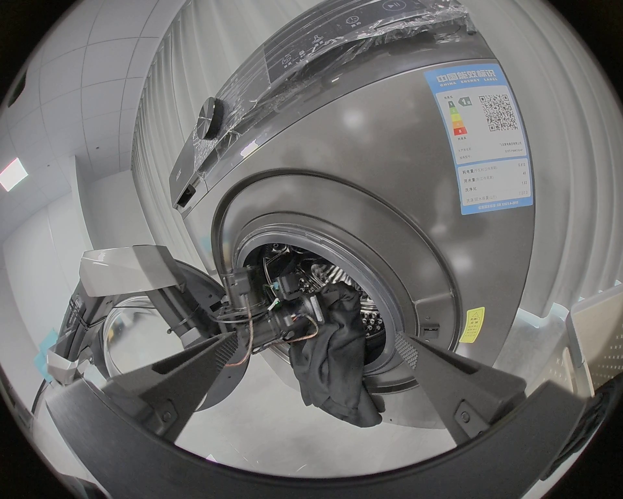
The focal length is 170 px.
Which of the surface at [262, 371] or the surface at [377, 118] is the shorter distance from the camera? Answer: surface at [377, 118]
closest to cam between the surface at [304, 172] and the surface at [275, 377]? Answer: surface at [304, 172]
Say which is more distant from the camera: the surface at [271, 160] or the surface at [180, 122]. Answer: surface at [180, 122]
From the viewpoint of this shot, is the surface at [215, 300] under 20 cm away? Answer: no
